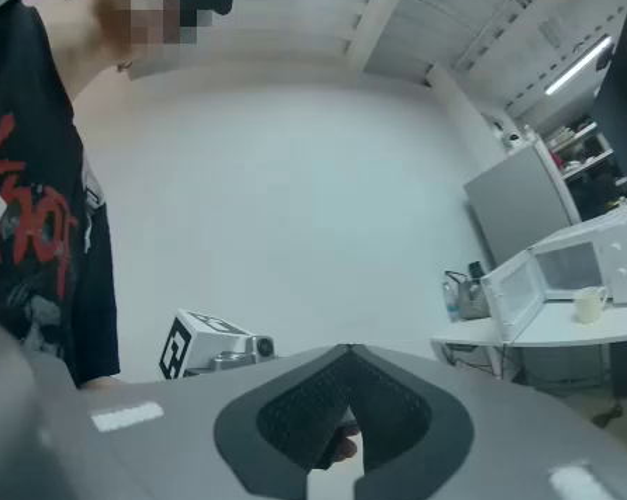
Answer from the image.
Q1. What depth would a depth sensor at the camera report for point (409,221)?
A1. Measured from the camera, point (409,221) is 1.126m away.

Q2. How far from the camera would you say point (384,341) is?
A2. In this image, the depth of point (384,341) is roughly 0.909m.

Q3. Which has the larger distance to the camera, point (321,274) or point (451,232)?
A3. Of point (321,274) and point (451,232), the one with the larger depth is point (451,232).

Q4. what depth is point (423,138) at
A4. Point (423,138) lies at roughly 1.389m from the camera.

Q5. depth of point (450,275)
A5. The image puts point (450,275) at a depth of 1.052m.

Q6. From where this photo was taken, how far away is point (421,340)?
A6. The z-distance from the camera to point (421,340) is 0.935m.

